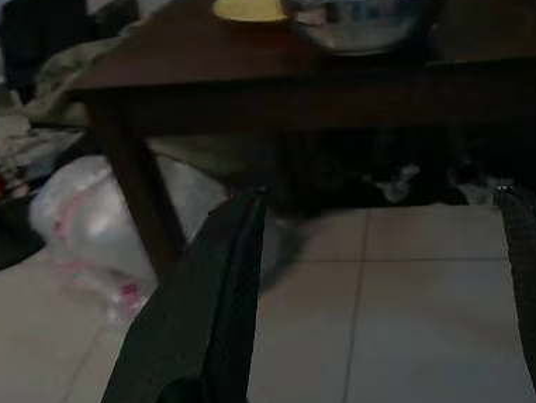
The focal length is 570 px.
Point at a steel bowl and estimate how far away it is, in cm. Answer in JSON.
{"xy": [356, 4], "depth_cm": 47.0}
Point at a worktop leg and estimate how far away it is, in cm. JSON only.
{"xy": [134, 162], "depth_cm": 63.6}
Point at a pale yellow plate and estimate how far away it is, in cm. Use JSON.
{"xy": [253, 3], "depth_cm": 70.6}
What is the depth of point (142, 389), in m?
0.066
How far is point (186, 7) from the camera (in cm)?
77.3
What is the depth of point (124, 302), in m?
1.191
